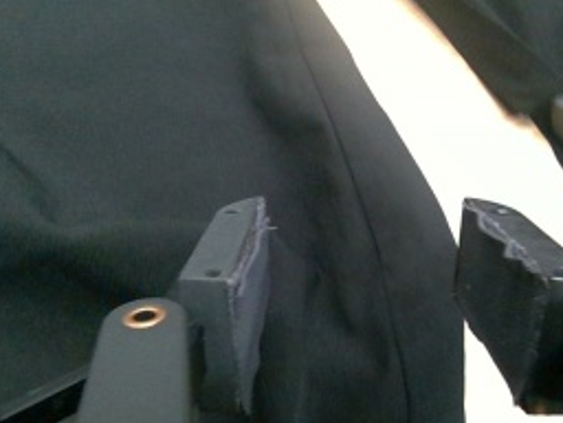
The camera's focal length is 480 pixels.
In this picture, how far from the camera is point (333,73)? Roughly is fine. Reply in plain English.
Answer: I'd say 0.19 metres.
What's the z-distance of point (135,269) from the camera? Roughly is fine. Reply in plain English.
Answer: The depth is 0.13 metres.
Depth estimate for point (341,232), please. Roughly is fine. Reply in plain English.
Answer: Somewhere near 0.16 metres.
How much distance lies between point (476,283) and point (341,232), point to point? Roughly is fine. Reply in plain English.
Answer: It's about 0.07 metres.
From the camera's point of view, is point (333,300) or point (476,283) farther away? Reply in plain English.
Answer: Point (333,300).
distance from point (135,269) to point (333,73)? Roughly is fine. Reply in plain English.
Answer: That's roughly 0.11 metres.
